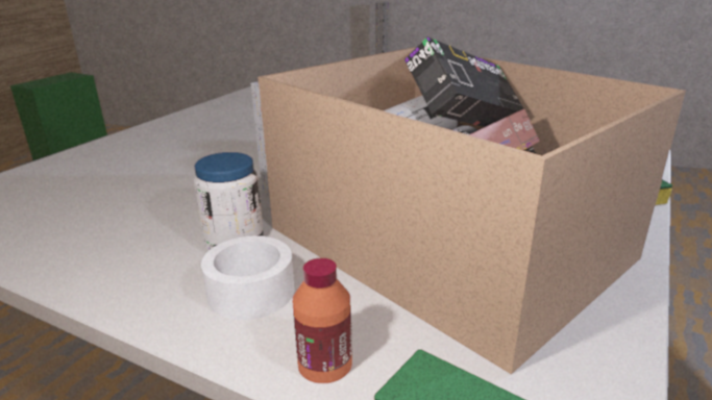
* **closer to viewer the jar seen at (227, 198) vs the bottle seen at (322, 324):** the bottle
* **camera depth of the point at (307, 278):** 46.1 centimetres
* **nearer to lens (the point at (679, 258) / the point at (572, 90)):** the point at (572, 90)
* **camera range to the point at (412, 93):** 87.3 centimetres
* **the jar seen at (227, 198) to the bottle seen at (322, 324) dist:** 25.4 centimetres
